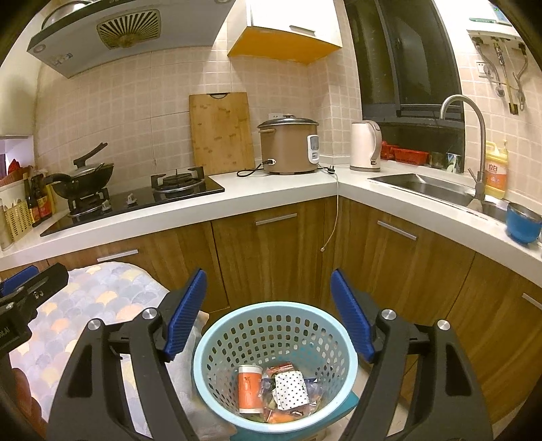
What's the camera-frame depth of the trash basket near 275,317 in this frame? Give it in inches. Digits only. 16.0
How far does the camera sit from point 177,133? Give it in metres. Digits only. 0.927
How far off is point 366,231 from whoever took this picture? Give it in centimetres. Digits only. 62.8
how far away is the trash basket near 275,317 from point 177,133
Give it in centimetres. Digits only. 96.6
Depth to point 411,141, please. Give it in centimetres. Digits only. 90.5
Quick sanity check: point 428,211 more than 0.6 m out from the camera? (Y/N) N
